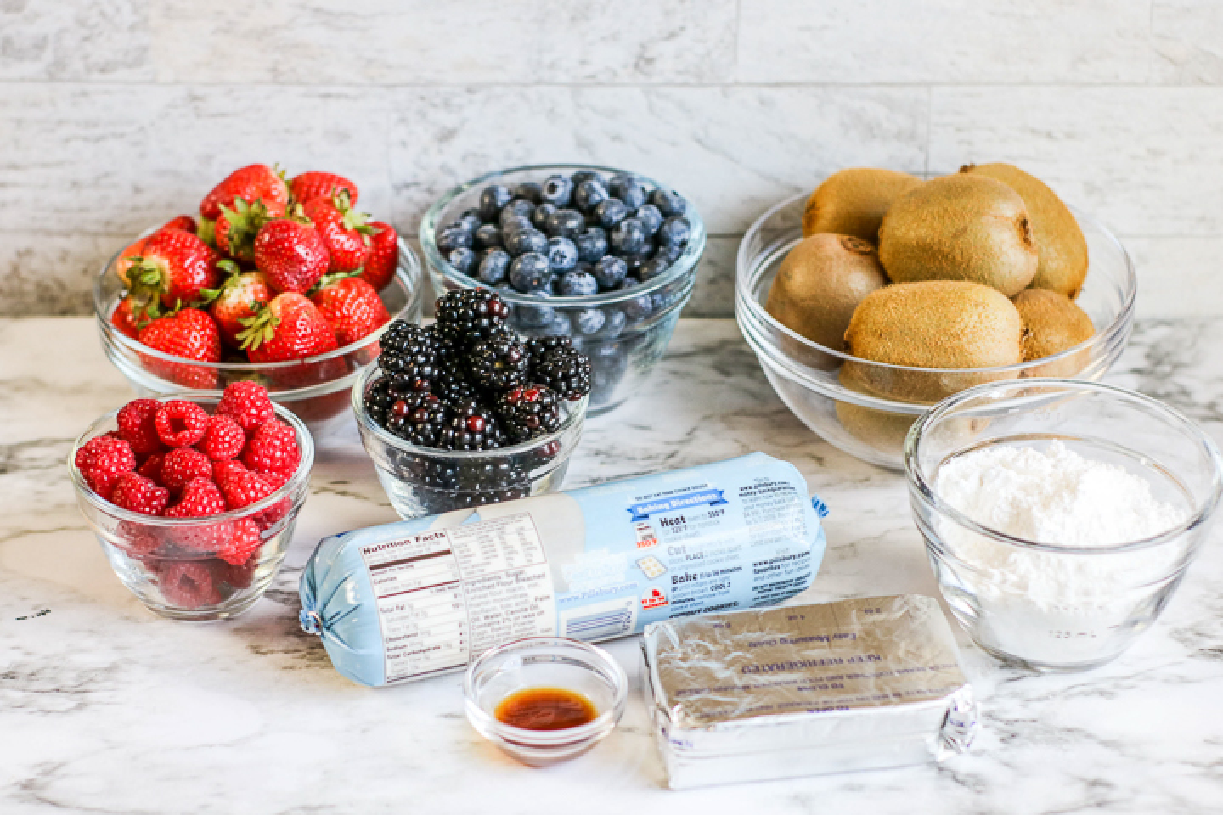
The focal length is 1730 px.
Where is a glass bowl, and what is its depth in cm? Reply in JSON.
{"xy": [896, 416], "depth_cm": 77.4}
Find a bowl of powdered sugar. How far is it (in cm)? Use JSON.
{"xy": [1059, 515], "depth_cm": 68.9}
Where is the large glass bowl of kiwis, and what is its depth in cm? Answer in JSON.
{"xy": [926, 296], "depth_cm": 75.8}
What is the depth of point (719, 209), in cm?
90.7
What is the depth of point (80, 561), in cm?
75.9
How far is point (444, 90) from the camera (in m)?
0.87
